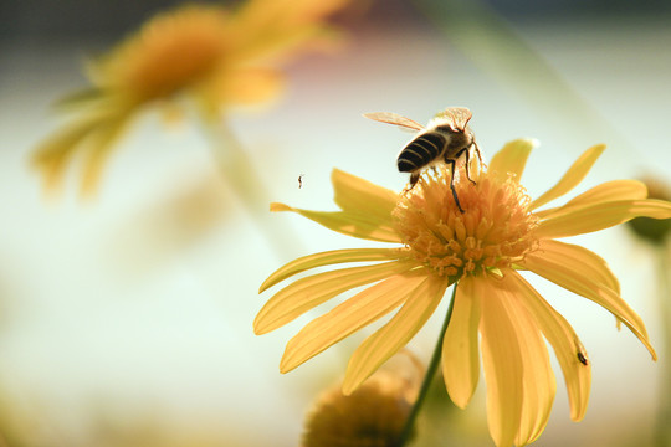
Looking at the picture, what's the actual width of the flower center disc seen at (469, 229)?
16 millimetres
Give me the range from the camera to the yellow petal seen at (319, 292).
120 millimetres
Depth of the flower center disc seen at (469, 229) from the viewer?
126 millimetres
